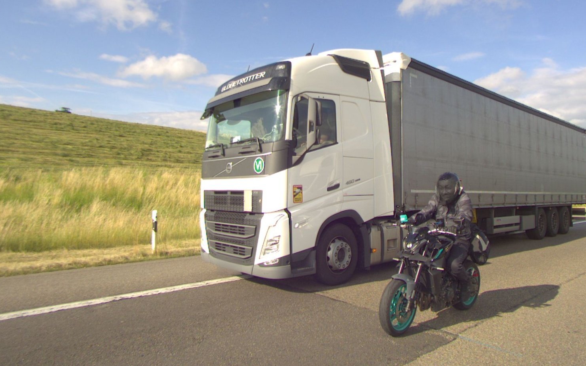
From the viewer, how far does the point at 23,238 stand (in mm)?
9988

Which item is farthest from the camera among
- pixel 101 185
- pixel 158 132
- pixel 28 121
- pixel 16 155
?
pixel 158 132

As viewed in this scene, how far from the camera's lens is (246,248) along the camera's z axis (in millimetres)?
6180

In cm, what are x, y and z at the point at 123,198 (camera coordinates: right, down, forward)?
(-822, 73, 1909)

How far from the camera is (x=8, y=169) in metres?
23.4

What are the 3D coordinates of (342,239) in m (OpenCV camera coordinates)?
(0.78, 0.87, 6.29)

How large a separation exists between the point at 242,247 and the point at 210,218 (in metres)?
1.09

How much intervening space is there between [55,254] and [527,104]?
43.0ft

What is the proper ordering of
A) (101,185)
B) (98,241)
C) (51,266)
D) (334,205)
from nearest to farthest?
(334,205)
(51,266)
(98,241)
(101,185)

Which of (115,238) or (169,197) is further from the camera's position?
(169,197)

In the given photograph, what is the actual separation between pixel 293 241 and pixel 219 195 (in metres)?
1.79

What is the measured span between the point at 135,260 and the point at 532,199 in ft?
36.1

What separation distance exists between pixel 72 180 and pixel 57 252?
40.9ft

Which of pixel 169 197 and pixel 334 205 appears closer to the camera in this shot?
pixel 334 205

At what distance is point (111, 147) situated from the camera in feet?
127

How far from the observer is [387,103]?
7034 mm

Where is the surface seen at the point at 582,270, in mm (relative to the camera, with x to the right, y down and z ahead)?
(5438, 1578, 7394)

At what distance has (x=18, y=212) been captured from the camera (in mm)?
14334

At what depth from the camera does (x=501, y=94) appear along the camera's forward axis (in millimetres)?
10444

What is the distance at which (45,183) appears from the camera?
1764 centimetres

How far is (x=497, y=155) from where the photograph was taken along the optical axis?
10017 mm

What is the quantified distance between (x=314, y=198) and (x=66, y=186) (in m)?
18.3

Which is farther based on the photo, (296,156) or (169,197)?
(169,197)
